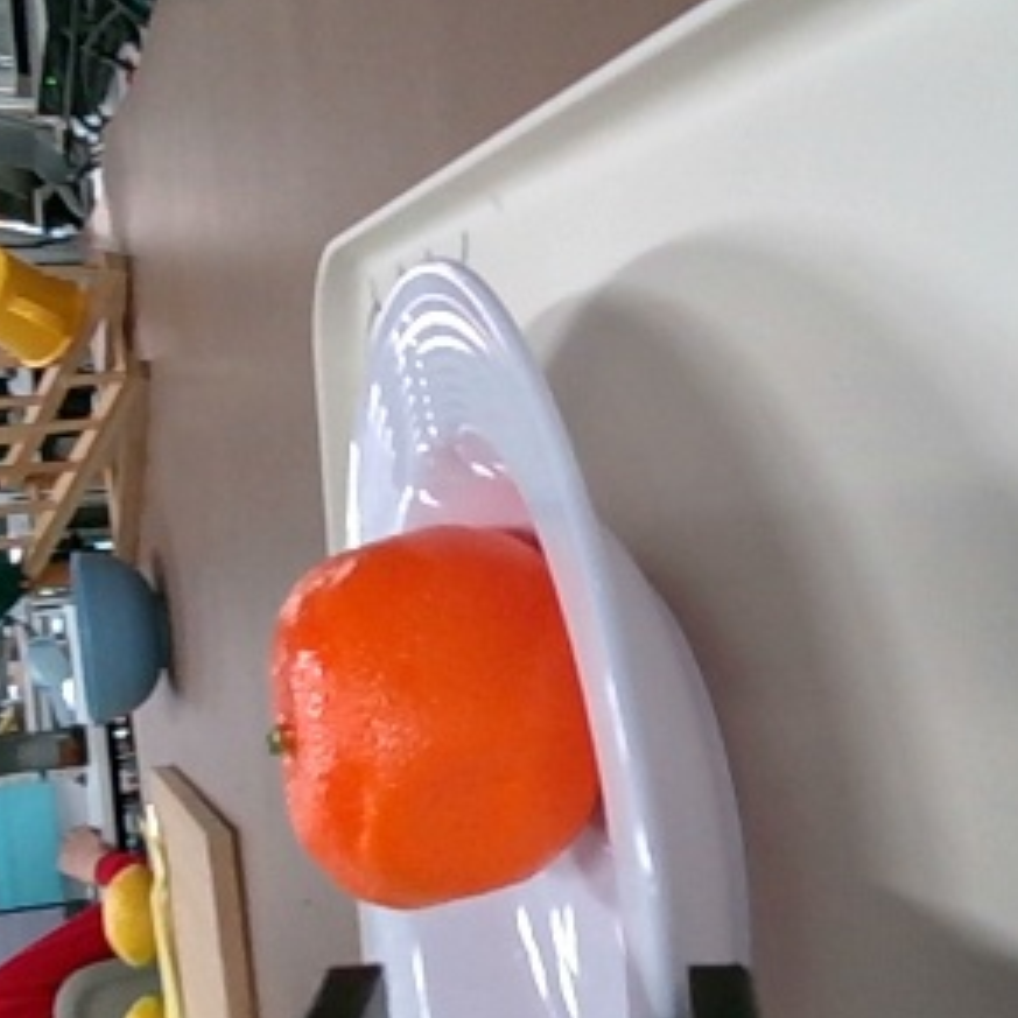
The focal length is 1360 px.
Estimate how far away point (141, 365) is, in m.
0.99
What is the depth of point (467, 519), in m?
0.25
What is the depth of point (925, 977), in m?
0.19
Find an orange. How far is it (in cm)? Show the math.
Position in the image: (432, 736)
Edges: (381, 539), (469, 892)
Size in pixels = √((469 − 381)² + (892 − 539)²) = 364 px
Actual size ≈ 5.9 cm
Depth = focal length × actual size ÷ size in pixels = 1360 × 5.9 ÷ 364 = 22.0 cm
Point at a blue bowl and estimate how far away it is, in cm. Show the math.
Position in the image: (120, 638)
Edges: (118, 559), (124, 710)
Size in pixels = √((124 − 118)² + (710 − 559)²) = 151 px
Actual size ≈ 11.2 cm
Depth = focal length × actual size ÷ size in pixels = 1360 × 11.2 ÷ 151 = 100.9 cm
